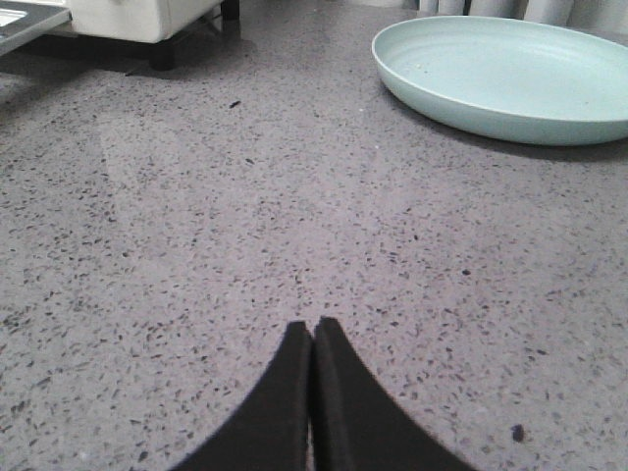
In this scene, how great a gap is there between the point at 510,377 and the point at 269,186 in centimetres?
13.7

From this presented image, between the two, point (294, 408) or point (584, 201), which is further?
point (584, 201)

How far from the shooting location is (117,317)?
0.168m

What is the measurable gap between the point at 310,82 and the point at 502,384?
0.257 m

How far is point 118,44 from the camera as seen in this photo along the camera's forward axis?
1.159 feet

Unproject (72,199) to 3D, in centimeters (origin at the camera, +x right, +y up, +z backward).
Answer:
(-11.2, 1.2, -22.2)

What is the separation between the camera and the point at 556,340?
16.9 centimetres

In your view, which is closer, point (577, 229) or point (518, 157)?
point (577, 229)

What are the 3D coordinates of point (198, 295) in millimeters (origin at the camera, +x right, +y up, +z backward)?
(-44, -26, -178)

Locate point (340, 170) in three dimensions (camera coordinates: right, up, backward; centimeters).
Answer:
(1.2, 2.9, -25.5)

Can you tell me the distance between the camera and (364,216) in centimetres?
22.3

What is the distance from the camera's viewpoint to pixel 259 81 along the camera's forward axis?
0.347 metres

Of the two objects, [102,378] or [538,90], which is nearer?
[102,378]

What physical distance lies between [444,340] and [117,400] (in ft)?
0.349

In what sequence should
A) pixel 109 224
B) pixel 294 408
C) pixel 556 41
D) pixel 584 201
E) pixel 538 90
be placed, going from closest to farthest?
1. pixel 294 408
2. pixel 109 224
3. pixel 584 201
4. pixel 538 90
5. pixel 556 41

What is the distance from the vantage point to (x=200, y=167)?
250 mm

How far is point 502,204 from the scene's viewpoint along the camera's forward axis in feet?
0.770

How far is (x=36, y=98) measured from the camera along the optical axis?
1.002 feet

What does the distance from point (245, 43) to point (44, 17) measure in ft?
0.515

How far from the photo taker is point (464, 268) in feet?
0.645

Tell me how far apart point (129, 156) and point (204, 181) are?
0.047 m

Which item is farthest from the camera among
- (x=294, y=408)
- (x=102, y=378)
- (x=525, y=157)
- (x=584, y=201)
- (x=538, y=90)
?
(x=538, y=90)
